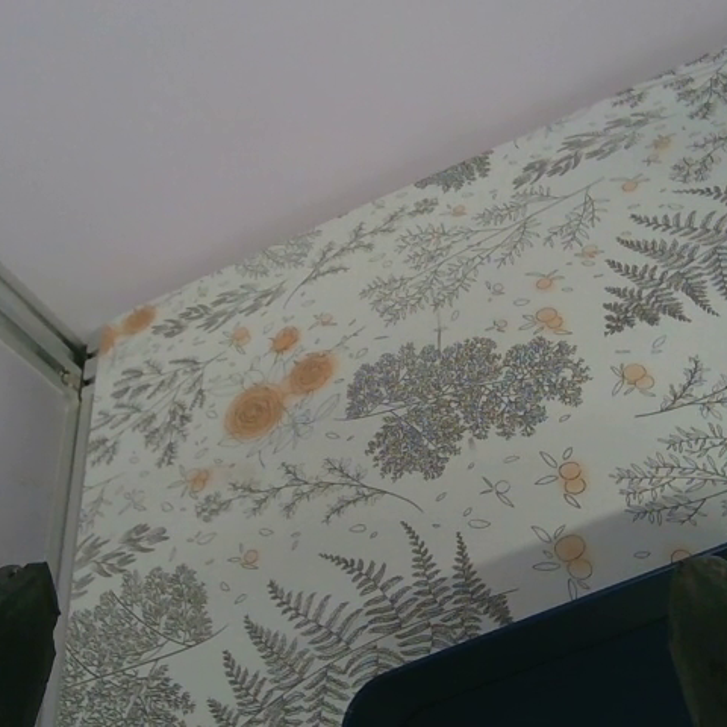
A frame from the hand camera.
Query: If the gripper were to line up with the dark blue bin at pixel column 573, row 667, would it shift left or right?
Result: right
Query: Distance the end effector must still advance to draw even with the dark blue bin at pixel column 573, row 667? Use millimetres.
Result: 104
